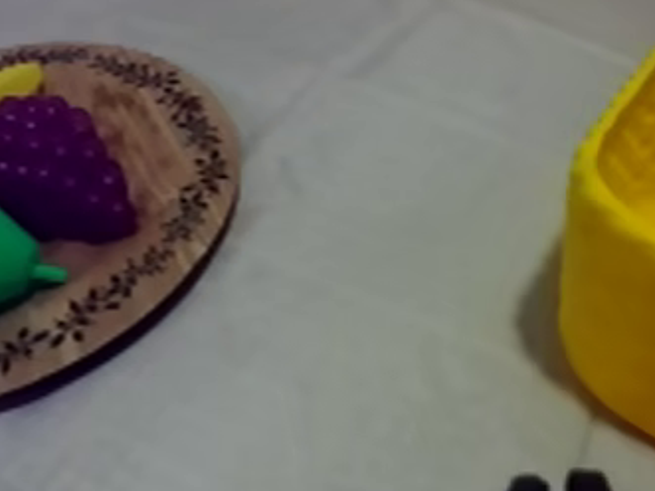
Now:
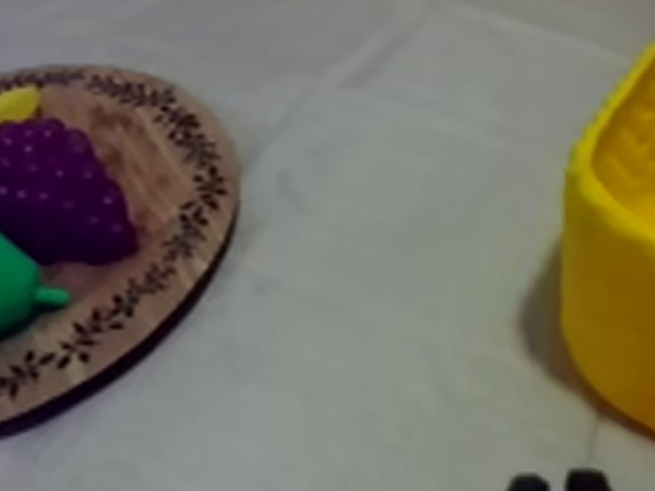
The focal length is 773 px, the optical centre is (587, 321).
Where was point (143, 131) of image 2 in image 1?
[146, 112]
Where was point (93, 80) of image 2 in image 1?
[97, 59]
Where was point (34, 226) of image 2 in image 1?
[33, 203]
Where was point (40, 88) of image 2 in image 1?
[43, 64]
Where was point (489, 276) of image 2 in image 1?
[488, 272]
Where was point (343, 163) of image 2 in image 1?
[345, 152]
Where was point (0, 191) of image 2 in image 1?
[1, 166]
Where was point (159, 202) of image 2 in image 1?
[159, 184]
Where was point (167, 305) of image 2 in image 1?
[164, 287]
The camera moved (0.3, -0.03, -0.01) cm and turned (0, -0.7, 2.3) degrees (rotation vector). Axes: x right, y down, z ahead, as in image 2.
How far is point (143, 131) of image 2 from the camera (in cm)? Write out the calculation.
In image 1: (146, 112)
Lens distortion: too large to triangulate
Estimated depth ≈ 38.9 cm
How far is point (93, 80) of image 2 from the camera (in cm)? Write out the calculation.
In image 1: (97, 59)
Lens distortion: too large to triangulate
Estimated depth ≈ 40.9 cm
